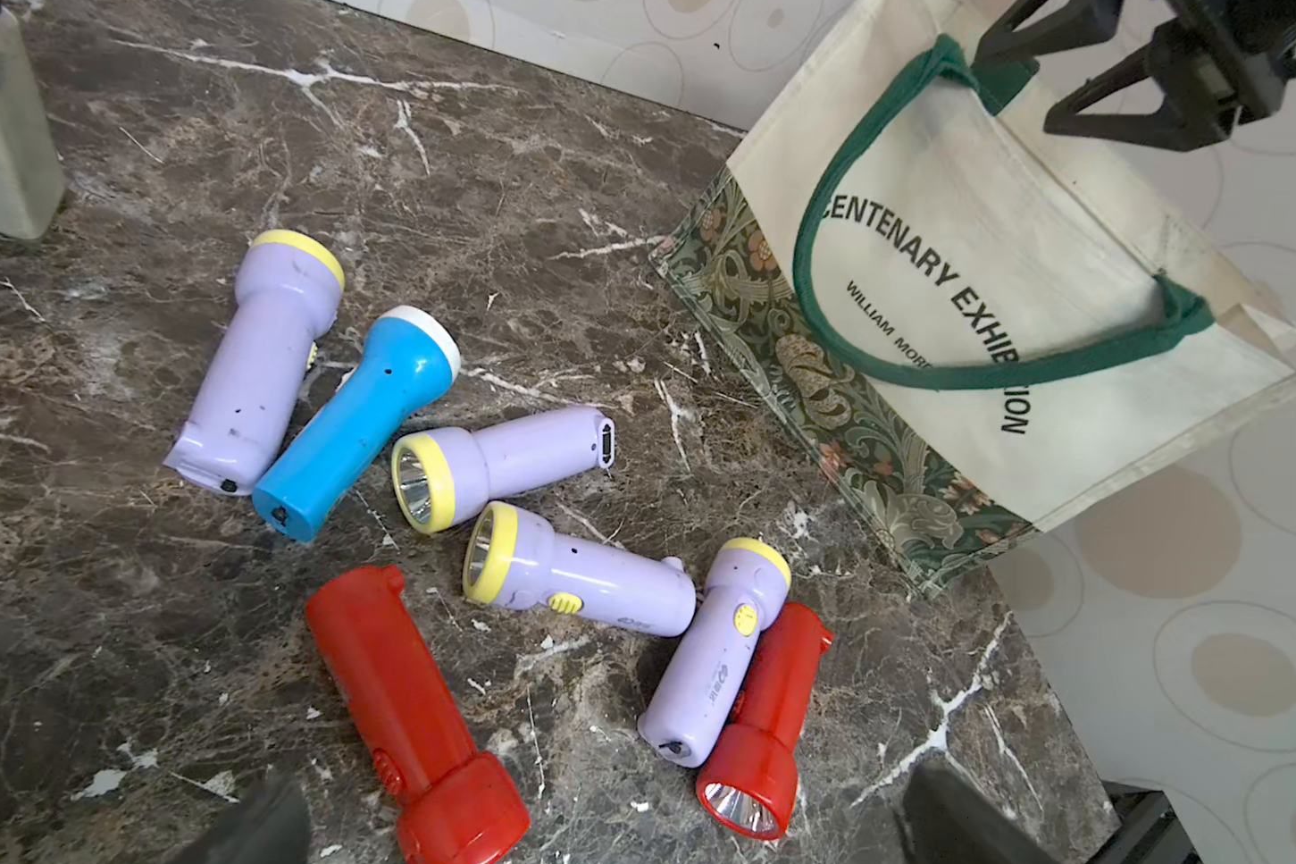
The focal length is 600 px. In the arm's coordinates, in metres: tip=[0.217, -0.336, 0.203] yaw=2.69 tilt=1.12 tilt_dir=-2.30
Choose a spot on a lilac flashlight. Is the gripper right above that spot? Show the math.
Lilac flashlight: at (685, 716)
Where the gripper would land: (368, 853)
Offset right in the picture ≈ 0.128 m
Offset up in the picture ≈ 0.053 m
Picture right, in the arm's axes = (cos(yaw), sin(yaw)) = (cos(2.69), sin(2.69)) = (-0.900, 0.436)
Picture up, in the arm's axes = (-sin(yaw), cos(yaw)) = (-0.436, -0.900)
Move = offset right × picture right + offset up × picture up = 0.128 × (-0.900, 0.436) + 0.053 × (-0.436, -0.900) = (-0.138, 0.008) m
Goal = tip + move = (0.217, -0.336) + (-0.138, 0.008) = (0.079, -0.328) m
Length of the move = √((-0.138)² + 0.008²) = 0.138 m
Lined up (within 0.02 m)? 0.138 ≥ 0.02, so no
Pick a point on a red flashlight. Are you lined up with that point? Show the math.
Red flashlight: at (464, 819)
Where the gripper would land: (368, 853)
Offset right in the picture ≈ 0.024 m
Offset up in the picture ≈ 0.010 m
Picture right, in the arm's axes = (cos(yaw), sin(yaw)) = (cos(2.69), sin(2.69)) = (-0.900, 0.436)
Picture up, in the arm's axes = (-sin(yaw), cos(yaw)) = (-0.436, -0.900)
Move = offset right × picture right + offset up × picture up = 0.024 × (-0.900, 0.436) + 0.010 × (-0.436, -0.900) = (-0.026, 0.001) m
Goal = tip + move = (0.217, -0.336) + (-0.026, 0.001) = (0.191, -0.335) m
Length of the move = √((-0.026)² + 0.001²) = 0.026 m
Lined up (within 0.02 m)? 0.026 ≥ 0.02, so no
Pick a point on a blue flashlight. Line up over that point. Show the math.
Blue flashlight: at (411, 362)
Where the gripper would land: (368, 853)
Offset right in the picture ≈ -0.028 m (as if seen from straight overhead; perspective puts the point's pixel right of the landing spot)
Offset up in the picture ≈ 0.192 m
Picture right, in the arm's axes = (cos(yaw), sin(yaw)) = (cos(2.69), sin(2.69)) = (-0.900, 0.436)
Picture up, in the arm's axes = (-sin(yaw), cos(yaw)) = (-0.436, -0.900)
Move = offset right × picture right + offset up × picture up = -0.028 × (-0.900, 0.436) + 0.192 × (-0.436, -0.900) = (-0.059, -0.185) m
Goal = tip + move = (0.217, -0.336) + (-0.059, -0.185) = (0.158, -0.521) m
Length of the move = √((-0.059)² + (-0.185)²) = 0.194 m
Lined up before the move (within 0.02 m)? 0.194 ≥ 0.02, so no
